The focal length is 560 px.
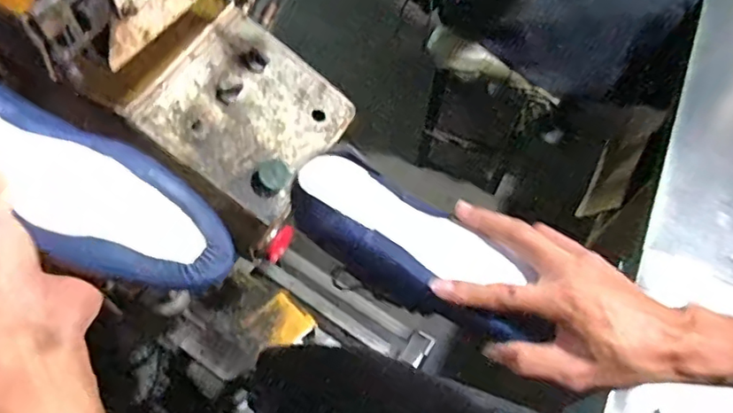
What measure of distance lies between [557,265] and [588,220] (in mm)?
1272

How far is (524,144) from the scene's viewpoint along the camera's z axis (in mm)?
1526

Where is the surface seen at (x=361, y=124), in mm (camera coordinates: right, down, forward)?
(-14, -236, 1617)

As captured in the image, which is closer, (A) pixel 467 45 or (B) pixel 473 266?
(B) pixel 473 266

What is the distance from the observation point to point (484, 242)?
1.441 ft

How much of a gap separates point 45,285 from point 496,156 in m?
1.35

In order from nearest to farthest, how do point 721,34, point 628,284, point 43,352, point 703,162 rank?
point 43,352
point 628,284
point 703,162
point 721,34

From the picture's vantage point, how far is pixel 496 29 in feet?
4.38

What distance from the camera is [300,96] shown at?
0.78 meters

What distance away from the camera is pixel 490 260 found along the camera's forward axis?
1.432 ft

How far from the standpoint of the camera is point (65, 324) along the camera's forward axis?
36.6cm

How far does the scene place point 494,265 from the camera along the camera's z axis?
43.4cm

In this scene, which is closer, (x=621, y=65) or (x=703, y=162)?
(x=703, y=162)

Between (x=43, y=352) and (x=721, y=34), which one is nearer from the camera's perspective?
(x=43, y=352)

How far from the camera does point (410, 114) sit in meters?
1.57

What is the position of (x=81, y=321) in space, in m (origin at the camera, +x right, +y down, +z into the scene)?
(-0.191, 0.077, 0.377)

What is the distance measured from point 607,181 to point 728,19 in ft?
1.60

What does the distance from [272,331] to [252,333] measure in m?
0.04

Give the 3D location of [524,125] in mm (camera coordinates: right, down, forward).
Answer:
(419, -215, 1491)

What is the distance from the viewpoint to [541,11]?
126.8 cm

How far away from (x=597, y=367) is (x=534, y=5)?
1.07 metres

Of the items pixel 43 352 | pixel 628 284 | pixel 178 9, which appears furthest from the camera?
pixel 178 9

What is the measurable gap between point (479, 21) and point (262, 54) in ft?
2.40
